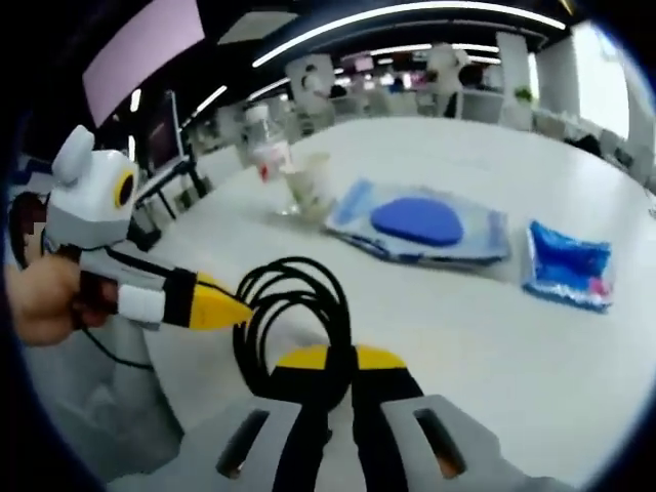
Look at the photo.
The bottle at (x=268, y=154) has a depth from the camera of 27.4cm.
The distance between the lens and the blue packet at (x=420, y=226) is 22.6cm.
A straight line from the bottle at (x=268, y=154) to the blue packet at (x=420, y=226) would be 22.3cm long.
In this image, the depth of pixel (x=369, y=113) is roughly 245.5cm.
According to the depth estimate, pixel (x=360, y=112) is 246.8cm from the camera.
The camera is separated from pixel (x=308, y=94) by 255.3cm.
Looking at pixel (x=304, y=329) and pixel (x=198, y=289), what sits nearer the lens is pixel (x=198, y=289).
